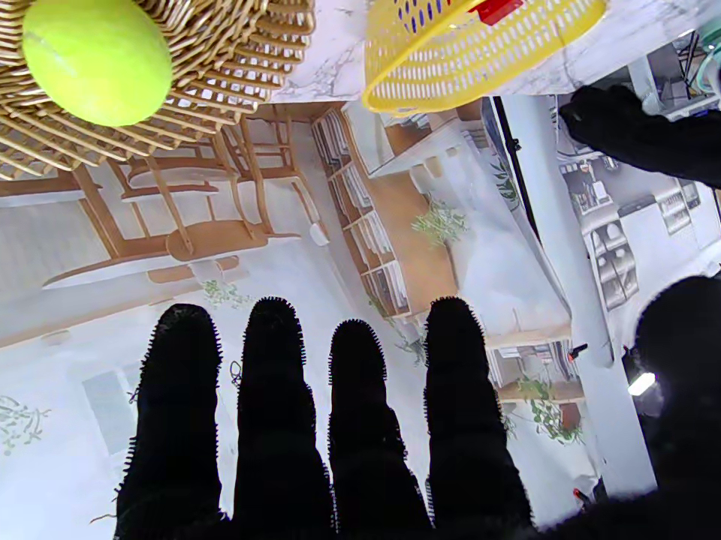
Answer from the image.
(1) What is the distance between the camera and the spot at <574, 499> (cm)? Round it.
Solution: 115
(2) Can you measure the spot at <607, 98> to the spot at <17, 68> (cm)? Round it.
Solution: 33
(3) What's the difference between how far the spot at <484, 327> is and how far the spot at <140, 259> is from the camera (cm)? Round it.
Solution: 50
(4) Seen from the camera, which is farther off, the spot at <607, 98> or the spot at <301, 122>?
Solution: spot at <301, 122>
(5) Camera-to-spot at <17, 68> range (cm)? Round it.
Solution: 25
(6) In this picture, how far from the camera is the spot at <716, 179> (cm)? Round it.
Solution: 19
(7) From the spot at <484, 327>, how far is the spot at <301, 122> (cm)? Round it.
Solution: 69
